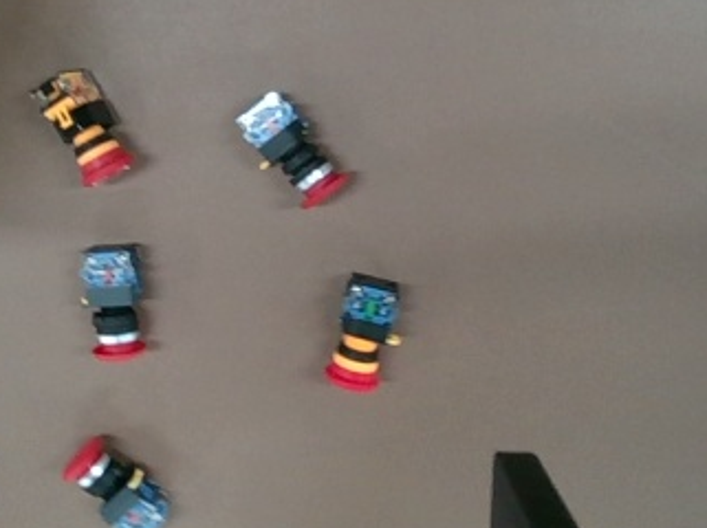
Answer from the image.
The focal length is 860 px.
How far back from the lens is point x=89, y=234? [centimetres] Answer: Around 59.7cm
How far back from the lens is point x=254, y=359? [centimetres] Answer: Around 62.1cm
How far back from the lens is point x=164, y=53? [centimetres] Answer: Around 56.5cm
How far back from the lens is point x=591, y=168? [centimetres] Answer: Around 58.6cm
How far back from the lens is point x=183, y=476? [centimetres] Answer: Around 64.4cm
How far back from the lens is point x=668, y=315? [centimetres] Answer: Around 61.2cm
